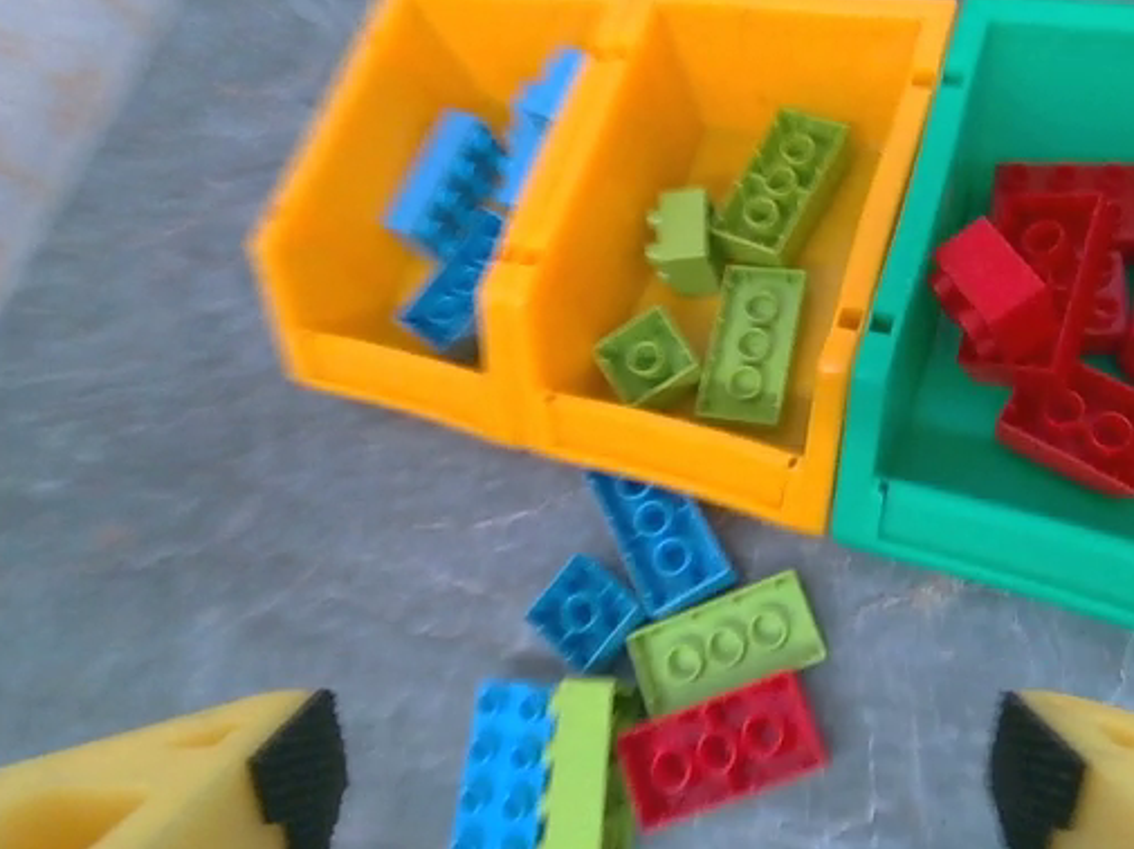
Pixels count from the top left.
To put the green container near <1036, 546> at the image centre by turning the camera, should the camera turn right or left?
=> right
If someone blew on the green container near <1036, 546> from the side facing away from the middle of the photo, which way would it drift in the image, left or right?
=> left
